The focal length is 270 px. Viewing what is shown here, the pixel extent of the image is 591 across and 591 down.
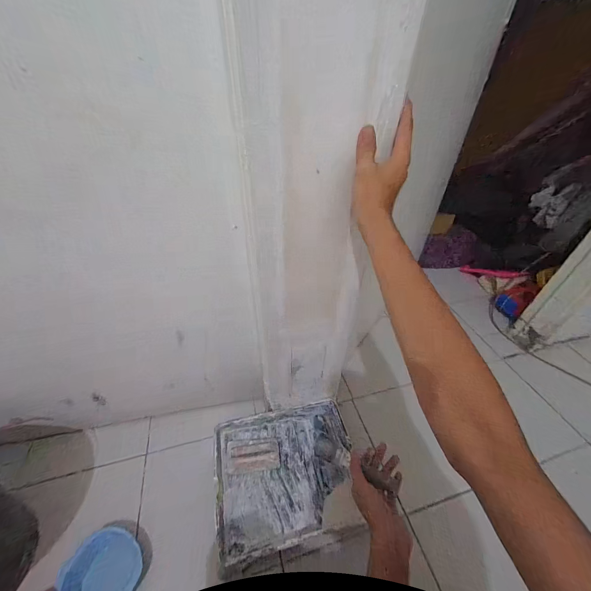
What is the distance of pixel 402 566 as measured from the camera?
363mm

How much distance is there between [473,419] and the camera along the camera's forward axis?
249mm

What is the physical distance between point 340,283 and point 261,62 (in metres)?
0.336

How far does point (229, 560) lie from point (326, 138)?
774 mm

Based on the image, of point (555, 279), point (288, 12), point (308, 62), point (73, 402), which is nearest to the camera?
point (288, 12)

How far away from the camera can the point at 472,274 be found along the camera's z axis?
1320mm

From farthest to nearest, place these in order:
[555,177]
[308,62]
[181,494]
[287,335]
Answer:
[555,177]
[181,494]
[287,335]
[308,62]

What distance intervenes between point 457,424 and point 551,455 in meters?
0.995

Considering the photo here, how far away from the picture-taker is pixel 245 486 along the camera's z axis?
0.642 m

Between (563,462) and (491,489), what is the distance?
3.232ft

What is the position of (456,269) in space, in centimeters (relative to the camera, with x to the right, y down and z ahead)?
(80.5, -12.9, 133.9)

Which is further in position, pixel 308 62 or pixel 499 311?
pixel 499 311

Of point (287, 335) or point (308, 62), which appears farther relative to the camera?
point (287, 335)

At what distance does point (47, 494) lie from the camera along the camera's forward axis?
66.1 cm

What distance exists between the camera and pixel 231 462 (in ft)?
2.144

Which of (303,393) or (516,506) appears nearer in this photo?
(516,506)

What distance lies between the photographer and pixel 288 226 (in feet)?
1.295

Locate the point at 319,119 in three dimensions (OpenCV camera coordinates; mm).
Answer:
(28, -208, 317)

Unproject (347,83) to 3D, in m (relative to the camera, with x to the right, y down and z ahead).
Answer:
(0.058, -0.238, 0.301)

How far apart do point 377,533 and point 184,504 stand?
48.8cm

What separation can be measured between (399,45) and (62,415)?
1023 mm

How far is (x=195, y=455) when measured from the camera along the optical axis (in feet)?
2.284

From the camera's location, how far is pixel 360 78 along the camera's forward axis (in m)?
0.301
